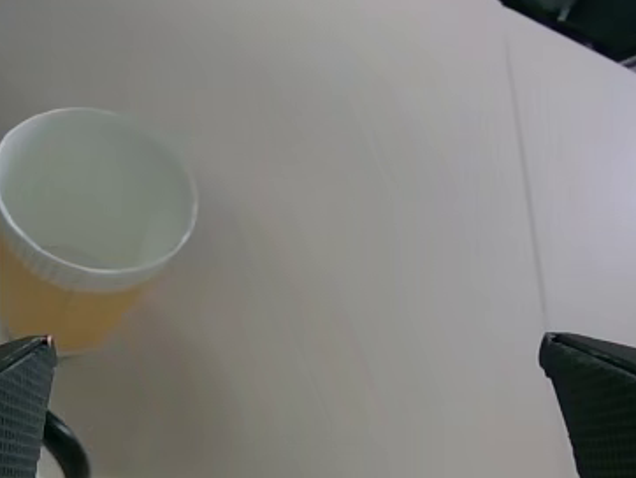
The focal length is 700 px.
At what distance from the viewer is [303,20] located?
1.733ft

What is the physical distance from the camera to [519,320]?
0.449 metres

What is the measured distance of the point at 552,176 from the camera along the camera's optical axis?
571mm

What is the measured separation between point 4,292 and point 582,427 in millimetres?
224

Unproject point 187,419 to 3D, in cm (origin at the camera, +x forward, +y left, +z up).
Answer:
(29.8, 5.7, -8.0)

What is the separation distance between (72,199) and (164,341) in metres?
0.079

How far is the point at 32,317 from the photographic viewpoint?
253 mm

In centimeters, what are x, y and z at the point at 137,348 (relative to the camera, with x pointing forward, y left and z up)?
(30.5, 8.1, -5.0)

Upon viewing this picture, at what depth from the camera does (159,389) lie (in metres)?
0.299

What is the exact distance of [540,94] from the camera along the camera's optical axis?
0.649m

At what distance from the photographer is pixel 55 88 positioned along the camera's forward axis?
371 mm

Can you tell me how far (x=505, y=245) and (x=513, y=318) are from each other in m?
0.062

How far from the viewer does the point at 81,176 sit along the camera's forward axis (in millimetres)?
272

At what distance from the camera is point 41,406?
92 millimetres

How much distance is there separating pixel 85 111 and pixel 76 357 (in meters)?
0.106

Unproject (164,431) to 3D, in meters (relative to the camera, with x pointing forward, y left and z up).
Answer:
(0.289, 0.065, -0.083)
